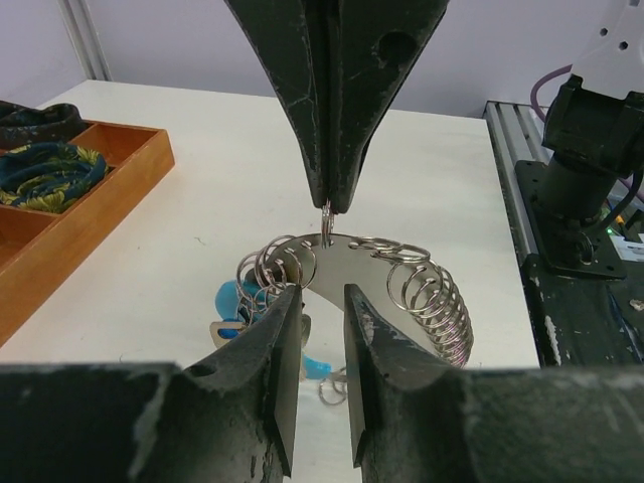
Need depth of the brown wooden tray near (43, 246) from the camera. Roughly 0.316 metres.
